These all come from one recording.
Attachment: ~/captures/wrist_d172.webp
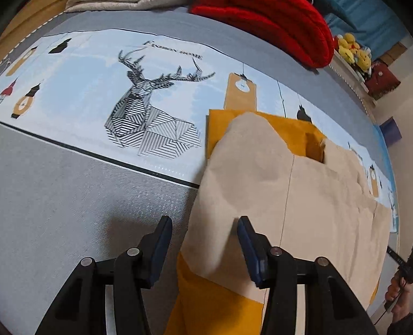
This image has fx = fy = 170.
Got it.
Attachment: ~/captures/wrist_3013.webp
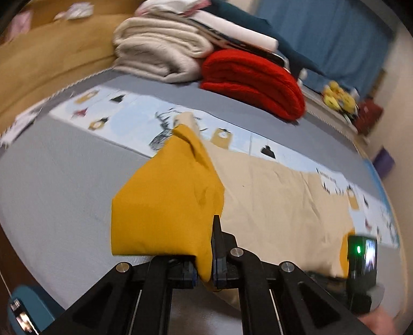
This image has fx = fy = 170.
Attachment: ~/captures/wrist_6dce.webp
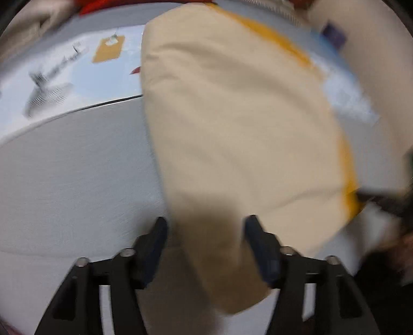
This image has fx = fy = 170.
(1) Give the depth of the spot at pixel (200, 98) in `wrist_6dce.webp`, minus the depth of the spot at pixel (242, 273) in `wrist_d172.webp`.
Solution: 4.8 cm
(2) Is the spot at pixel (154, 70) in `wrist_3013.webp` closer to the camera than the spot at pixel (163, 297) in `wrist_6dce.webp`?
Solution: no
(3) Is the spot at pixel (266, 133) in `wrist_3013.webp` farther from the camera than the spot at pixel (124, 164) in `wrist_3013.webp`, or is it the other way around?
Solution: the spot at pixel (266, 133) in `wrist_3013.webp`
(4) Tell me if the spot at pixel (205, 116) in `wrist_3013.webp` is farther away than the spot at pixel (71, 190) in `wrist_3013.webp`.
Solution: yes
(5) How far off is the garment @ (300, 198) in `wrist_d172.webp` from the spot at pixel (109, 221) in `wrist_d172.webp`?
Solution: around 20.2 cm
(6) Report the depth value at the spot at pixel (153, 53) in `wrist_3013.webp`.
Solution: around 67.6 cm
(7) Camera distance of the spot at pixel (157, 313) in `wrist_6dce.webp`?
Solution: around 13.8 cm
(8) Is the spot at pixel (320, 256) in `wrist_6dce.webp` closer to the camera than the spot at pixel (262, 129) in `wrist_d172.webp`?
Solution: no
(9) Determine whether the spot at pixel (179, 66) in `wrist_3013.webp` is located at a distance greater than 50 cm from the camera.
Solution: yes
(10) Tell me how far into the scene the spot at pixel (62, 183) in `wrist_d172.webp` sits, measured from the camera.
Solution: around 13.2 cm
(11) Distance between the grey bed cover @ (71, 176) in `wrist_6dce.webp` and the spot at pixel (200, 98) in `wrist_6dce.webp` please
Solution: around 19.5 cm
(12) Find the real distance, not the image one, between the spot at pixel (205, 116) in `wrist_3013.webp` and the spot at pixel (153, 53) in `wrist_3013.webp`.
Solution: around 48.4 cm
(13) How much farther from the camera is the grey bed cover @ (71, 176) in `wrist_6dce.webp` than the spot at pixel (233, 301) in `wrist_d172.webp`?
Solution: 7.7 cm
